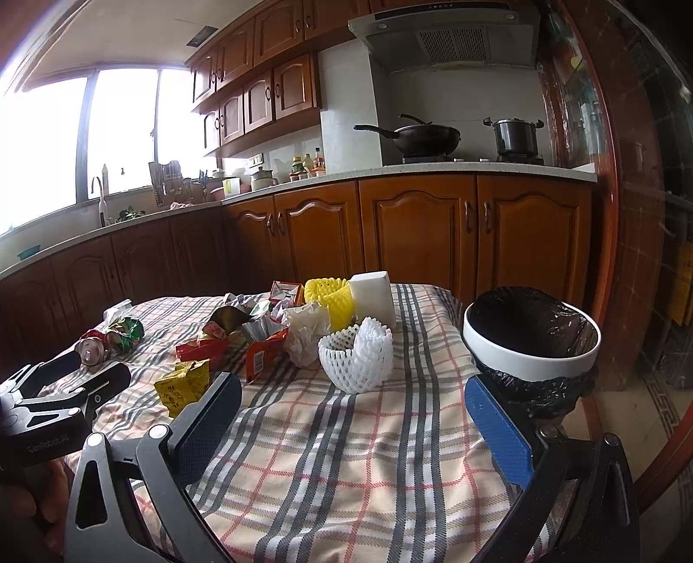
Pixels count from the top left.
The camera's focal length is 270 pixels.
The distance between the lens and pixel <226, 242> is 1.48 meters.
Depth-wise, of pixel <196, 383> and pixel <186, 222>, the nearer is pixel <196, 383>.
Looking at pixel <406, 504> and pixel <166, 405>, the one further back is pixel <166, 405>.
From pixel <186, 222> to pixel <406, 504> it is 1.55 meters.
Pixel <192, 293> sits 1.31 meters from the camera.
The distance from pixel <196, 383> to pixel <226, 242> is 1.44 meters.
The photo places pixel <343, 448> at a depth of 0.19 meters.
